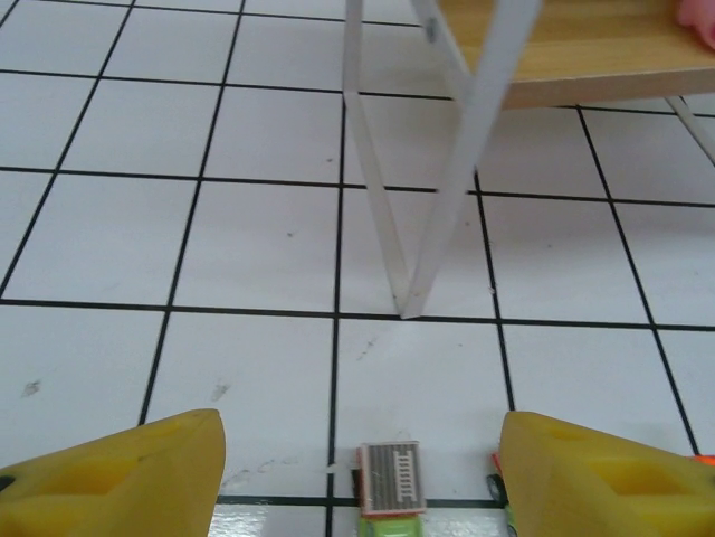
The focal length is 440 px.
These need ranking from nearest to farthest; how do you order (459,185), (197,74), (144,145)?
1. (459,185)
2. (144,145)
3. (197,74)

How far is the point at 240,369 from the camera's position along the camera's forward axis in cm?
24.6

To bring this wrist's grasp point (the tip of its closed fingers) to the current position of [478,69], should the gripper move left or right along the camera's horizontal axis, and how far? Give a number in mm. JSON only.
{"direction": "right", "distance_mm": 34}

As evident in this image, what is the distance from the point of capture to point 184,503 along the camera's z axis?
0.075 meters

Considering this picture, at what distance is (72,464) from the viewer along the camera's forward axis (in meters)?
0.069

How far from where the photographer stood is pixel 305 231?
11.60 inches

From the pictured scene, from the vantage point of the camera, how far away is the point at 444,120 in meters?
0.356

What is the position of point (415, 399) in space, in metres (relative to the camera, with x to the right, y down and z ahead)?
(0.033, 0.071, 0.245)

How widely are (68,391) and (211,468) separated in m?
0.194

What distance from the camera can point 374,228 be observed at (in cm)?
29.9

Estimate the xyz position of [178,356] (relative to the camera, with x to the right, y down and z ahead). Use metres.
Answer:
(-0.100, 0.048, 0.248)

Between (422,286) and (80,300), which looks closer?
(422,286)

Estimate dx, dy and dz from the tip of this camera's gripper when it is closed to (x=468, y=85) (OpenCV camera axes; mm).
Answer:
(33, -90, 39)

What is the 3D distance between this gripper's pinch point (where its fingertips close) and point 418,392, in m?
0.160

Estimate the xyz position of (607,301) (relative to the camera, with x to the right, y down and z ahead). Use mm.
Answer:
(163, 20, 283)

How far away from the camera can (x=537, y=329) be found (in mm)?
270

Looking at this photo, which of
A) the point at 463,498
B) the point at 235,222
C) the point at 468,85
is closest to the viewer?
the point at 468,85

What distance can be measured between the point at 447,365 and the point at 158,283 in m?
0.180

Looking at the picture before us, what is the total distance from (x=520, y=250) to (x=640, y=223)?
9.9 cm

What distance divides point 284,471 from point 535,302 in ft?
0.591

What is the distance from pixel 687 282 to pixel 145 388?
1.137ft

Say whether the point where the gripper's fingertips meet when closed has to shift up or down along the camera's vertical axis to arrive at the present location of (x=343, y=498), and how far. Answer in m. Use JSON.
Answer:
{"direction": "down", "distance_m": 0.078}

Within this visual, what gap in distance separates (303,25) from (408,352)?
1.057 ft

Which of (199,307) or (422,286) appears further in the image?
(199,307)

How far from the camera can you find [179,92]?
0.352 m

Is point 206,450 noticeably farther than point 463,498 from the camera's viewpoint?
No

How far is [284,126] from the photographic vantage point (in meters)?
0.341
